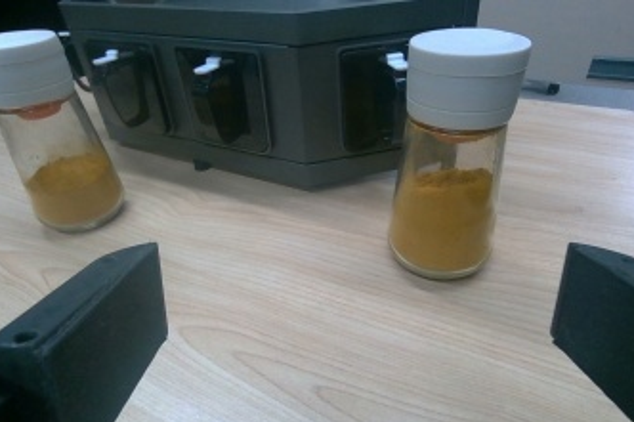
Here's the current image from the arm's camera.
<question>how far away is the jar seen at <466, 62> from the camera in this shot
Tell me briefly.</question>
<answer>Maybe 19.4 centimetres.</answer>
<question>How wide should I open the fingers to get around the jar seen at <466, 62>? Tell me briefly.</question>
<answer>I'd estimate 5.5 centimetres.</answer>
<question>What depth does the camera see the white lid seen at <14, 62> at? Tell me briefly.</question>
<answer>The camera is 26.7 centimetres from the white lid seen at <14, 62>.</answer>
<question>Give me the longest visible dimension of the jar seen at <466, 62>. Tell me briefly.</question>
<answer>close to 14.6 centimetres</answer>
